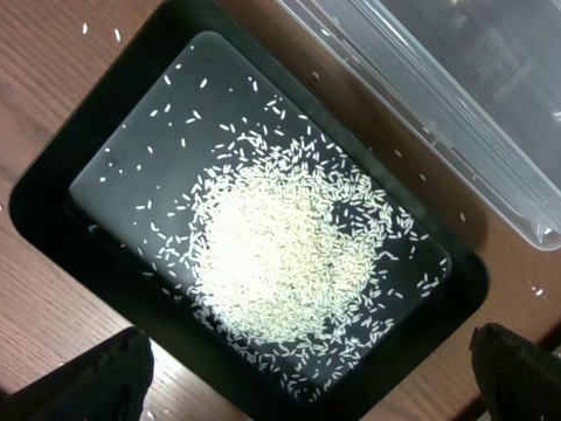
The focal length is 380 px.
What depth would a depth sensor at the camera report for the point at (x=276, y=114)? A rough figure will do.
26 centimeters.
How much distance separates the camera from the point at (x=241, y=287)? A rough figure will do.
29 centimeters.
What is the depth value of the point at (x=382, y=109)? A rough figure will do.
26 centimeters.
How much distance separates the camera from the point at (x=237, y=227)? A rough figure will do.
28 centimeters.
Say the depth of the point at (x=395, y=370). A rough figure will do.
27 centimeters.
